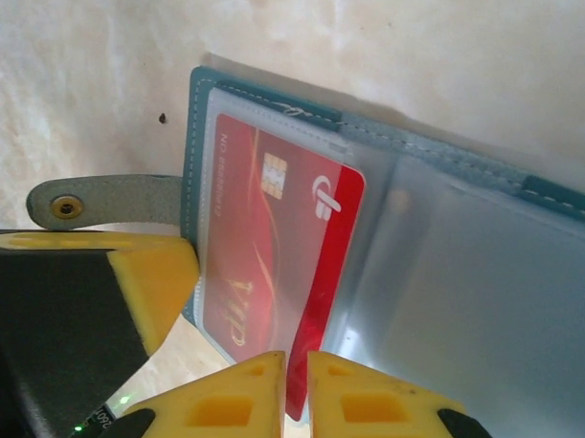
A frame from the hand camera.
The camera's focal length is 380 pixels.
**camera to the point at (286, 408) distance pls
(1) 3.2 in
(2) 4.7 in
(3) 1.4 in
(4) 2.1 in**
2

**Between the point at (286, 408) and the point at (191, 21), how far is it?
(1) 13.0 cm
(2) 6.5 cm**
1

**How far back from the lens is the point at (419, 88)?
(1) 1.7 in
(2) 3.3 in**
2

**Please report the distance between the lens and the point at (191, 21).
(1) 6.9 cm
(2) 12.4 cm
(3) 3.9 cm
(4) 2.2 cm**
2

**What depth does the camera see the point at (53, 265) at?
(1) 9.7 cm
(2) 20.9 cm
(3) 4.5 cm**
1

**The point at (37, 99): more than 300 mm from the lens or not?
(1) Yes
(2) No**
2

